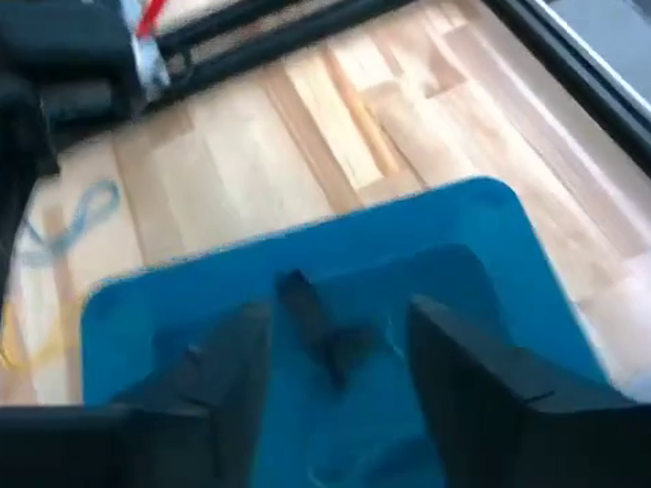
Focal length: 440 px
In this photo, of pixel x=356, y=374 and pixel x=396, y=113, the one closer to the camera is pixel x=356, y=374.
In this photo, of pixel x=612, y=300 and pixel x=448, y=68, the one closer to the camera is pixel x=612, y=300.
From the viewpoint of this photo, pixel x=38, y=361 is 30.2 cm away.
